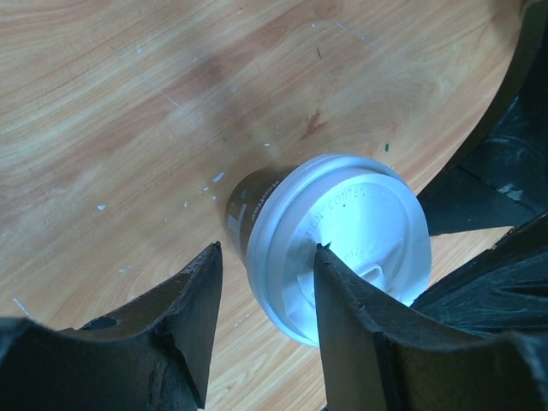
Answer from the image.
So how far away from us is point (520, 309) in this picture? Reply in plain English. The camera sees point (520, 309) at a depth of 0.132 m.
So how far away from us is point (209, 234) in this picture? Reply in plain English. The camera sees point (209, 234) at a depth of 0.237 m.
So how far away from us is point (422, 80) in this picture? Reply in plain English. The camera sees point (422, 80) at a depth of 0.285 m.
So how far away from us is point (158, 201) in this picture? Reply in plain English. The camera sees point (158, 201) at a depth of 0.221 m.
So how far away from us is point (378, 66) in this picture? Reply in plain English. The camera sees point (378, 66) at a depth of 0.266 m.
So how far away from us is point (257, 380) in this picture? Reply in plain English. The camera sees point (257, 380) at a depth of 0.274 m.
